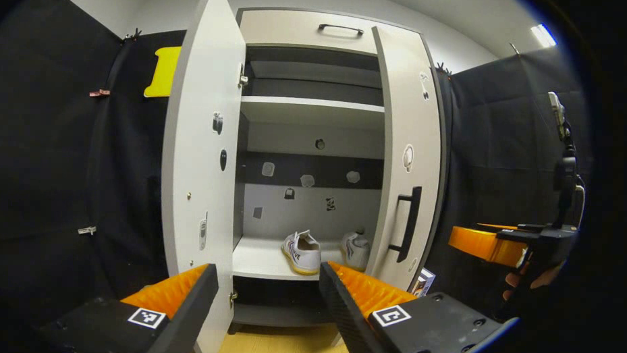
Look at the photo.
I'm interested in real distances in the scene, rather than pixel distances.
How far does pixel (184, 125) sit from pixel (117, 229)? Estimated: 91.6 centimeters.
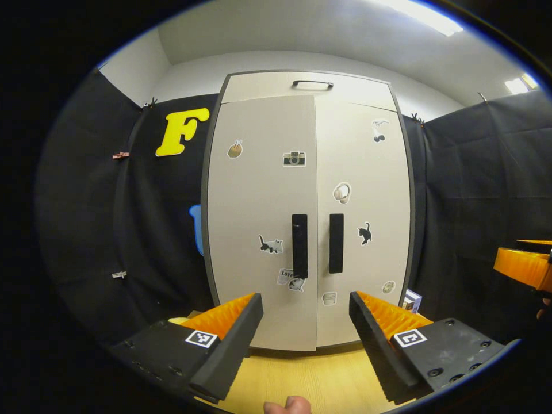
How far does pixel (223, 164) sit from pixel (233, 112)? Estimated: 15.6 centimeters.
